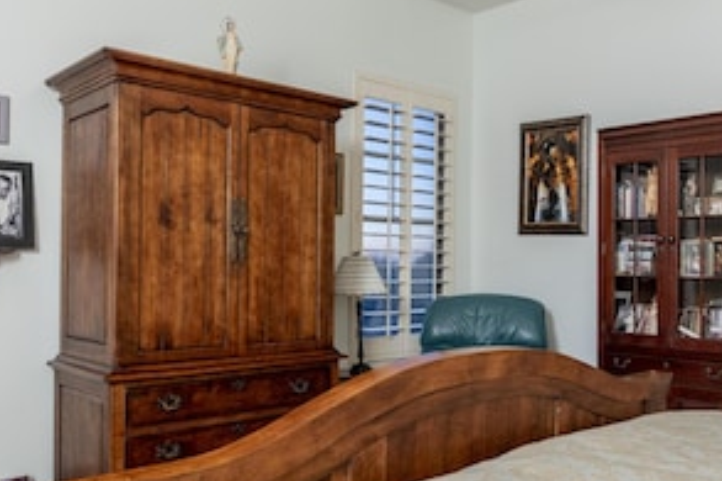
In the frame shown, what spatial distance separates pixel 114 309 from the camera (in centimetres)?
290

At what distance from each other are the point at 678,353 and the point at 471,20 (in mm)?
2823

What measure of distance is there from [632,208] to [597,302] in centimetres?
59

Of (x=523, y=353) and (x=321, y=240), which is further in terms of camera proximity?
(x=321, y=240)

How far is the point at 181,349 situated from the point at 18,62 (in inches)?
56.6

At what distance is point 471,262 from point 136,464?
2.79 m

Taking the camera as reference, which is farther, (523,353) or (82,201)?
(82,201)

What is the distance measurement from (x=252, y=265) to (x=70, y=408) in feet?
3.12

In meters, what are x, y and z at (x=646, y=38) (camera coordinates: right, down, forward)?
(1.69, -1.19, 4.03)

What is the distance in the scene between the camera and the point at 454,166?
4940 mm

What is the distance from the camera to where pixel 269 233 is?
10.9 ft

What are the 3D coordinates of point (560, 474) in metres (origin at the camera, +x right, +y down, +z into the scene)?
(0.45, 0.52, 1.54)

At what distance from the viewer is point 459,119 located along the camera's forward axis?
497cm

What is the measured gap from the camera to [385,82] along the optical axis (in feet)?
14.9

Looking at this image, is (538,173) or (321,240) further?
(538,173)

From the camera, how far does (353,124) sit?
14.4 ft

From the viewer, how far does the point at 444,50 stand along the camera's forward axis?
16.1 feet

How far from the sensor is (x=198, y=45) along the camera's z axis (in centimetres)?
384

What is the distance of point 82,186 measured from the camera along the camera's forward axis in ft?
10.5

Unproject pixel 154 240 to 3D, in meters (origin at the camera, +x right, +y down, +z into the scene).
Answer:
(-0.79, 0.00, 3.00)

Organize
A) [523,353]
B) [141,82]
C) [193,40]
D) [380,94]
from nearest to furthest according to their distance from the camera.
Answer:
[523,353] → [141,82] → [193,40] → [380,94]

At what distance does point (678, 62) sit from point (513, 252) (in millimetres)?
1606

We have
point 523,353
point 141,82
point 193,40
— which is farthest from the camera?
point 193,40
